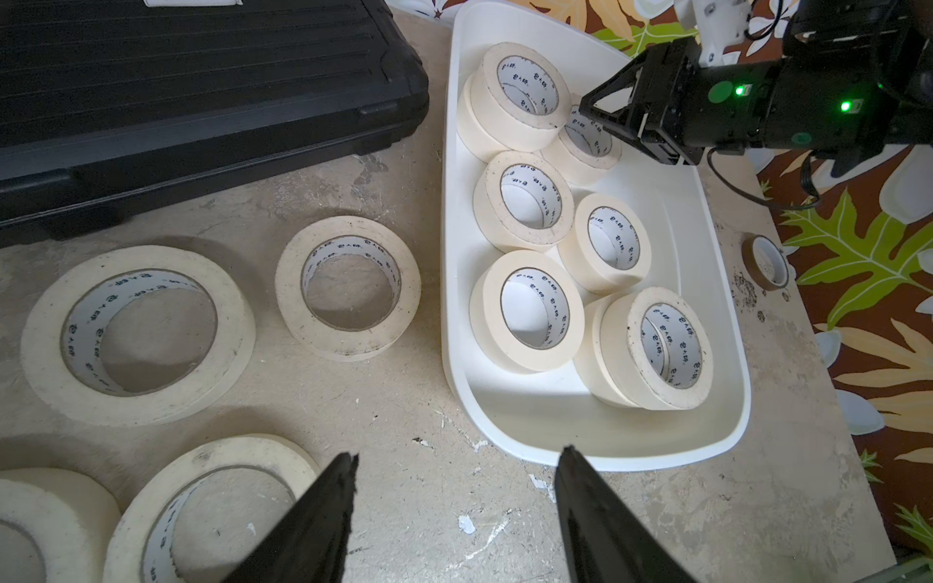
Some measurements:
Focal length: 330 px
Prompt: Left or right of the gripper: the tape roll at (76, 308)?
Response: Left for the tape roll at (76, 308).

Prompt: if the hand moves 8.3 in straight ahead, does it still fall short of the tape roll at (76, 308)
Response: no

